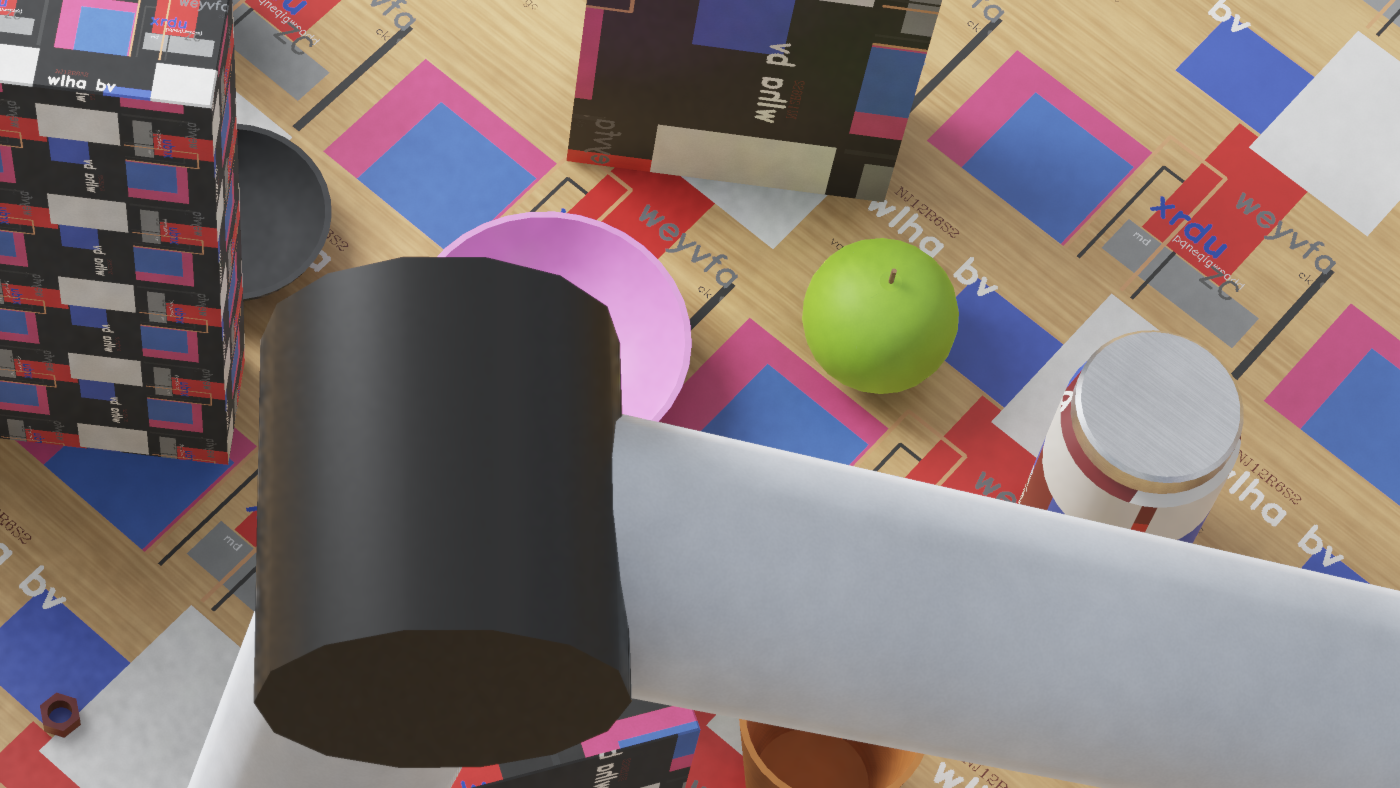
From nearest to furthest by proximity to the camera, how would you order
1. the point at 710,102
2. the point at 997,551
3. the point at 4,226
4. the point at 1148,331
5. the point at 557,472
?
the point at 557,472, the point at 997,551, the point at 4,226, the point at 1148,331, the point at 710,102

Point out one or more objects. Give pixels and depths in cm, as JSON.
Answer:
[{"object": "jar", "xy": [1141, 437], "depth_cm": 151.5}]

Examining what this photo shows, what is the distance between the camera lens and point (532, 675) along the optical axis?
0.871m

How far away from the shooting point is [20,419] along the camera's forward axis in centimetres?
159.2

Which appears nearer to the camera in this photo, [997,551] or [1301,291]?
[997,551]

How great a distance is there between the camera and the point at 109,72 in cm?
134.2

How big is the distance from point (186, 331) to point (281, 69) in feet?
0.818

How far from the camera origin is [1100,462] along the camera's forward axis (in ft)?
4.975

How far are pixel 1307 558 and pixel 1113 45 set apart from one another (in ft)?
0.944

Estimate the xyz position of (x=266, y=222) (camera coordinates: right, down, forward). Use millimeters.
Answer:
(-205, -81, 1671)

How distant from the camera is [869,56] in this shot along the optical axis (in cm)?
160.1

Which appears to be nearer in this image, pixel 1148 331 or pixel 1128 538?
pixel 1128 538

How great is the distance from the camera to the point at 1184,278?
1712 mm

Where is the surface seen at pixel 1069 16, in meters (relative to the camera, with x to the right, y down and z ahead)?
(0.185, -0.189, 1.774)

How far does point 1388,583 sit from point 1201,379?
182 mm

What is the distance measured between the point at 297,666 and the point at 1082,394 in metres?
0.715

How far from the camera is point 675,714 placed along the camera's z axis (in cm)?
136.6

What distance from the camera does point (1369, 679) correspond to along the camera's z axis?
0.987 m
